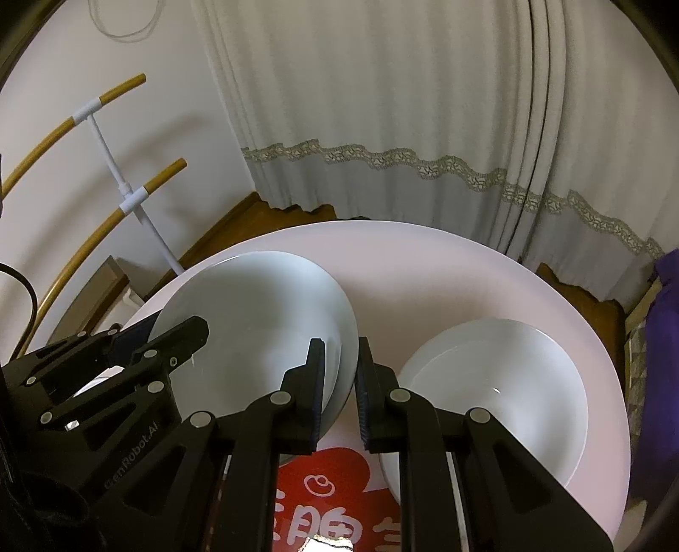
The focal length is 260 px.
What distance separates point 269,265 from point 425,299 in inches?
5.12

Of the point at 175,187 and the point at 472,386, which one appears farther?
the point at 175,187

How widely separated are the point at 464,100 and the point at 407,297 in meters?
0.79

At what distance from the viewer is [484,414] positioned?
0.06 meters

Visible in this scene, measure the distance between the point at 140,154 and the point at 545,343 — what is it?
153.1 cm

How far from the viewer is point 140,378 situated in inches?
3.15

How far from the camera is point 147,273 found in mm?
1186

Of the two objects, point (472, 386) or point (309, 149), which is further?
point (309, 149)

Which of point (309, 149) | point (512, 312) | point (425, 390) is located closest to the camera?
point (425, 390)

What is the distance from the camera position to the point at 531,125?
0.51 m

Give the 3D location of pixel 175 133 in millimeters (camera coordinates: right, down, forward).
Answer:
(-850, -789, 1060)

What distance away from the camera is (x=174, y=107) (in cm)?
97.5

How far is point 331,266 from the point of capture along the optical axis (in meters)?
0.25

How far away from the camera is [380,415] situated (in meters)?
0.07

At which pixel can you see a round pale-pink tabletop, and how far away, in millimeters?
(424, 263), 231 millimeters

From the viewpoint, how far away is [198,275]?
0.480 feet

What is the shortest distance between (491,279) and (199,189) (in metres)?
1.56

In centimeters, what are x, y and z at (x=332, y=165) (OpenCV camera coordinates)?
(-0.3, -52.3, 111.8)
